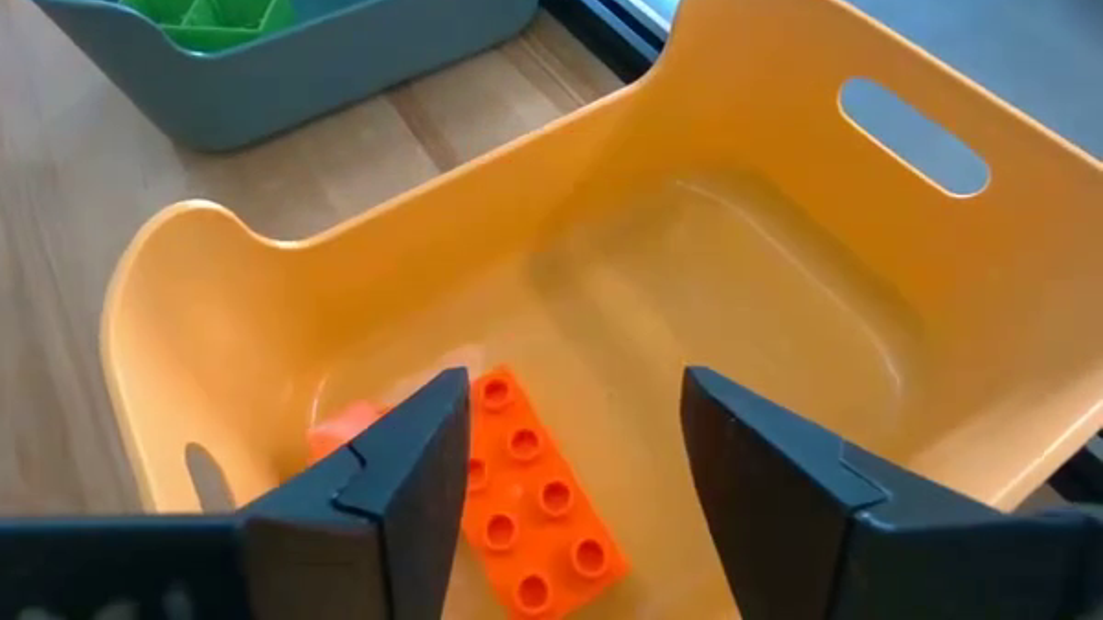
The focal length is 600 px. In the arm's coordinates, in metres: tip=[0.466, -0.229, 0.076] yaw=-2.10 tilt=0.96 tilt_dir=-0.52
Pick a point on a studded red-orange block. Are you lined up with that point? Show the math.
Studded red-orange block: at (537, 492)
Going straight down, the gripper lands at: (570, 480)
Offset right in the image: about -0.008 m
Offset up in the image: about -0.004 m
Image right, in the arm's axes = (cos(yaw), sin(yaw)) = (cos(-2.10), sin(-2.10)) = (-0.505, -0.863)
Image up, in the arm's axes = (-sin(yaw), cos(yaw)) = (0.863, -0.505)
Move = offset right * image right + offset up * image up = -0.008 * (-0.505, -0.863) + (-0.004) * (0.863, -0.505) = (0.001, 0.009) m
Goal = tip + move = (0.466, -0.229) + (0.001, 0.009) = (0.467, -0.220) m
Distance to move = sqrt(0.001^2 + 0.009^2) = 0.009 m
Lined up (within 0.02 m)? 0.009 < 0.02, so yes
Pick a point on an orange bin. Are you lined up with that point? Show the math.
Orange bin: at (791, 308)
Going straight down, the gripper lands at: (570, 480)
Offset right in the image: about 0.080 m
Offset up in the image: about 0.065 m
Image right, in the arm's axes = (cos(yaw), sin(yaw)) = (cos(-2.10), sin(-2.10)) = (-0.505, -0.863)
Image up, in the arm's axes = (-sin(yaw), cos(yaw)) = (0.863, -0.505)
Move = offset right * image right + offset up * image up = 0.080 * (-0.505, -0.863) + 0.065 * (0.863, -0.505) = (0.016, -0.102) m
Goal = tip + move = (0.466, -0.229) + (0.016, -0.102) = (0.482, -0.331) m
Distance to move = sqrt(0.016^2 + (-0.102)^2) = 0.103 m
Lined up (within 0.02 m)? 0.103 >= 0.02, so no
